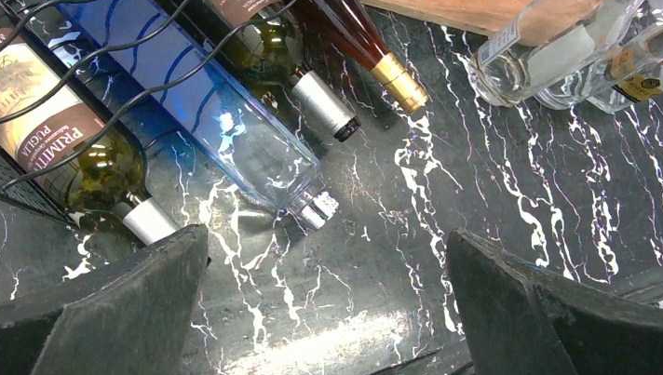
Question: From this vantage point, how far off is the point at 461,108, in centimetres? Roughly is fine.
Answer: 50 cm

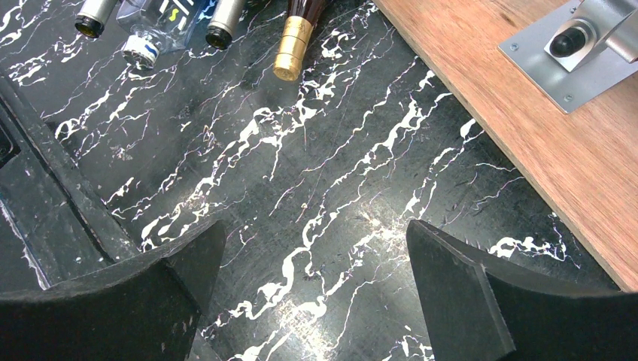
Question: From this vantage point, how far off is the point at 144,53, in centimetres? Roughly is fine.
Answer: 35 cm

